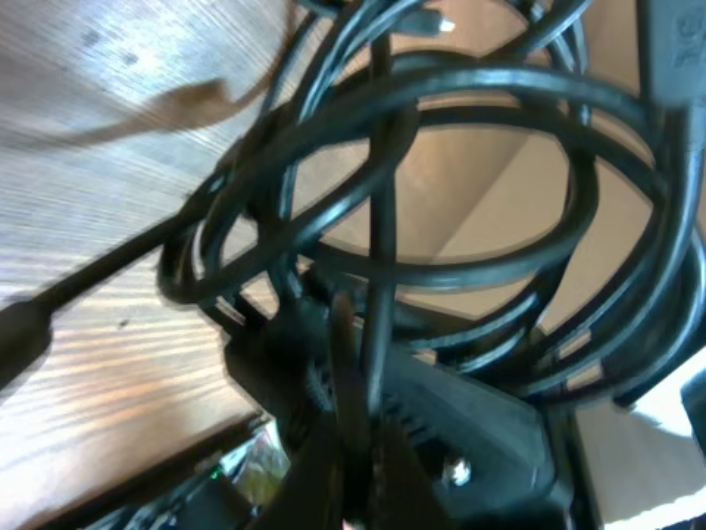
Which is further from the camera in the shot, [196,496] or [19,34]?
[196,496]

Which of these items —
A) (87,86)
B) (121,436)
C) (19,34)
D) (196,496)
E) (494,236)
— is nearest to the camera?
(19,34)

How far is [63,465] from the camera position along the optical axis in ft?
0.963

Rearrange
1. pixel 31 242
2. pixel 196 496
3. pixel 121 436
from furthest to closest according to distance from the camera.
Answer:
1. pixel 196 496
2. pixel 121 436
3. pixel 31 242

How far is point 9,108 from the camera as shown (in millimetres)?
135

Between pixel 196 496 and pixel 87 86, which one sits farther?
pixel 196 496

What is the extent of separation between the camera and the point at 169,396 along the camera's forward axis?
0.353 meters

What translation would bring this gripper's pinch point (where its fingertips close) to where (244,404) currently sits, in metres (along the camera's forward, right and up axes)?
(0.428, -0.119, -0.118)

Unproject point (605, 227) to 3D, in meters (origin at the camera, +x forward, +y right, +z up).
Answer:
(0.830, 0.446, 0.066)

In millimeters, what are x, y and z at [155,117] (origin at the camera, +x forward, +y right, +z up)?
(177, -73, 55)

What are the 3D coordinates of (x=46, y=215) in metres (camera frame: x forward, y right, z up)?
(0.167, -0.107, 0.017)

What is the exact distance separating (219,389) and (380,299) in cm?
36.1

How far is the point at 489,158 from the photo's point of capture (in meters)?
0.717

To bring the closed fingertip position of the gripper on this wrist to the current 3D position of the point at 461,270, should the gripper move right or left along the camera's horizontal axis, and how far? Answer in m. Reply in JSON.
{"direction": "right", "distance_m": 0.023}

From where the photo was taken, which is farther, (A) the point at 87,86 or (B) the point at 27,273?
(B) the point at 27,273

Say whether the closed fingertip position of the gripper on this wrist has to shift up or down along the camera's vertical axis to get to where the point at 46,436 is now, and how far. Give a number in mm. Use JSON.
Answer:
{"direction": "down", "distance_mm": 58}

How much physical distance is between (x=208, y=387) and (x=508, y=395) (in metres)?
0.317

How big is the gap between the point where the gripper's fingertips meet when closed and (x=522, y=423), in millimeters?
64

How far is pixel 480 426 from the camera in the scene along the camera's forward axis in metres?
0.133

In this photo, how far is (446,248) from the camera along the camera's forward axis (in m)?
0.902

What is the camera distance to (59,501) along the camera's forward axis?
12.58 inches

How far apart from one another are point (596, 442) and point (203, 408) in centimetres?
35.6

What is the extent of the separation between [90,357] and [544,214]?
797 mm

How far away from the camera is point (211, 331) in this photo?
33.6 centimetres

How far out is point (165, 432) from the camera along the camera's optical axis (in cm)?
39.1

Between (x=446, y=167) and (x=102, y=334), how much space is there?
41.4cm

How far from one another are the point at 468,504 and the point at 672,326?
7.6 centimetres
